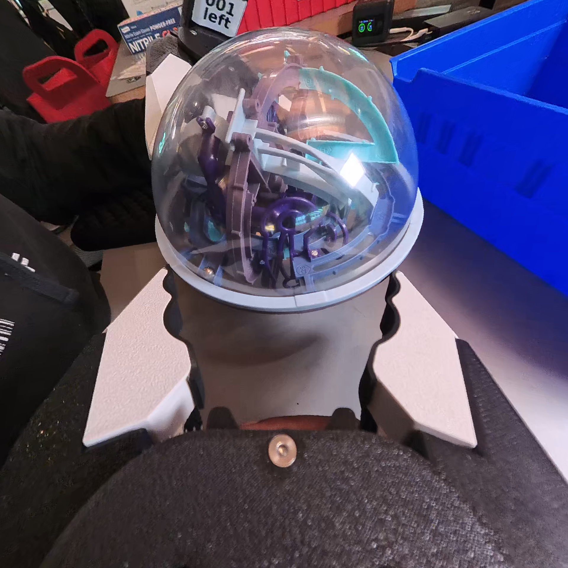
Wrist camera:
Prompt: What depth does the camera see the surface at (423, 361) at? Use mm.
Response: 73 millimeters

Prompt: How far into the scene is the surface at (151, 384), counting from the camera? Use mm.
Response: 66 millimeters

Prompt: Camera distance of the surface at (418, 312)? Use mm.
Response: 93 millimeters

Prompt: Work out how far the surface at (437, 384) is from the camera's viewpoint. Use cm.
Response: 6.7 centimeters

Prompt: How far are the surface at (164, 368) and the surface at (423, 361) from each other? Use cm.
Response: 7.9 centimeters

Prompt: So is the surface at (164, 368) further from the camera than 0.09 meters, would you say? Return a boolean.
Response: false

